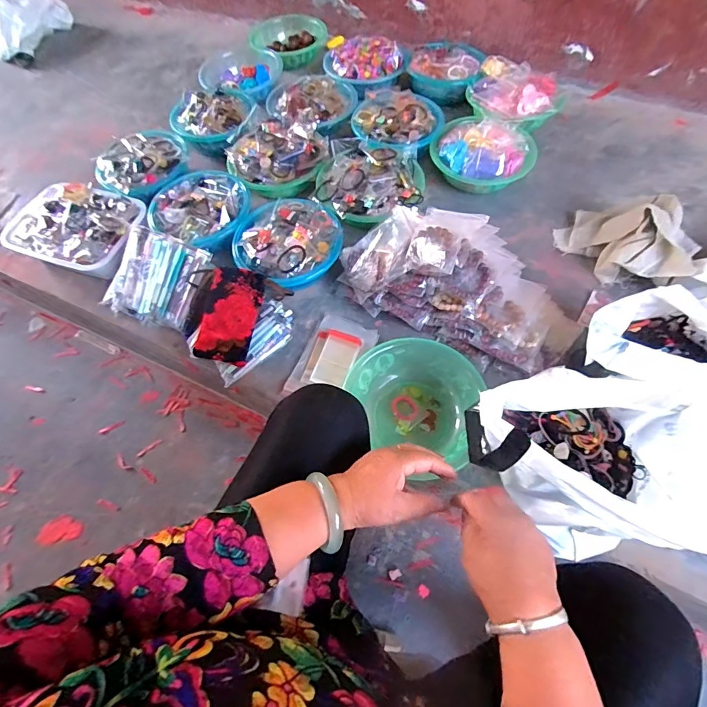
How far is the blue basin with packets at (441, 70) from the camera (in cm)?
109.3
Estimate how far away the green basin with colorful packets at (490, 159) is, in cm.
93.9
